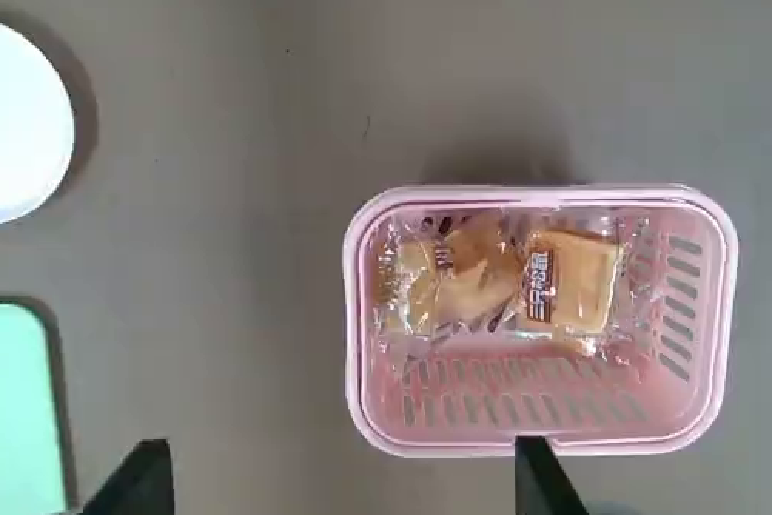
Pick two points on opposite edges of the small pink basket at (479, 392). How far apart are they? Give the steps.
Actual size ≈ 27.6 cm
Edge pixels: (347, 322), (731, 319)
Size in the image = sqrt((731 - 347)^2 + (322 - 319)^2) = 384 px
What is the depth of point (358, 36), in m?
0.53
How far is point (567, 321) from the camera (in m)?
0.46
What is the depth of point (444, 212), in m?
0.52
